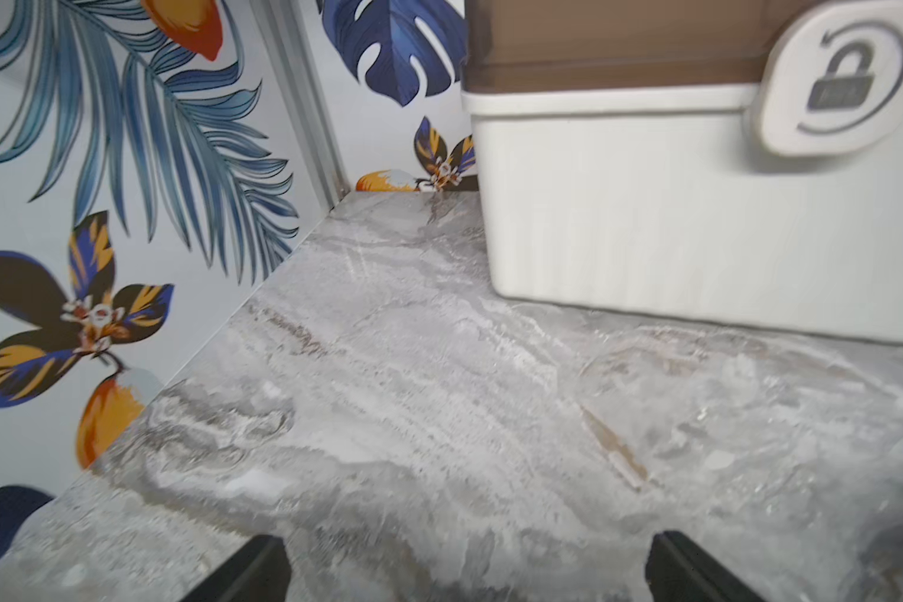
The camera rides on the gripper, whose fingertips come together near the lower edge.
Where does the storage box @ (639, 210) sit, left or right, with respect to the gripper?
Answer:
To grasp the storage box @ (639, 210), the jaws have to slide right.
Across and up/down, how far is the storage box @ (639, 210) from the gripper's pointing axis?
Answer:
Aligning the claw with the storage box @ (639, 210) in the gripper frame takes 9 centimeters right and 5 centimeters up.
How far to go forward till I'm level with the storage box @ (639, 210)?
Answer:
The approach depth from the fingertips to the storage box @ (639, 210) is about 16 centimeters.
